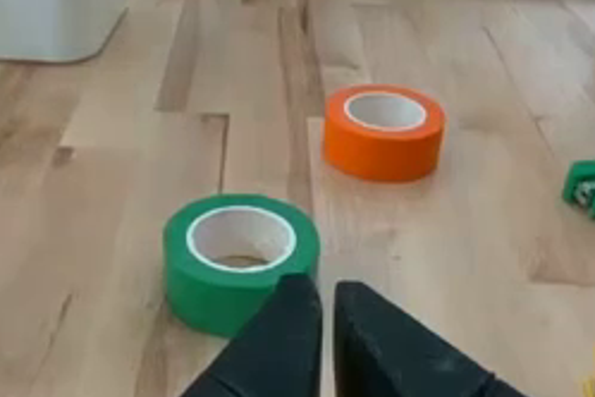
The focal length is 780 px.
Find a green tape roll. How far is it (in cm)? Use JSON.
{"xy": [240, 237], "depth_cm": 32.1}
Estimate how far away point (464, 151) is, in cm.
41.9
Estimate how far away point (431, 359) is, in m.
0.080
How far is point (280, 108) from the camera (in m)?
0.453
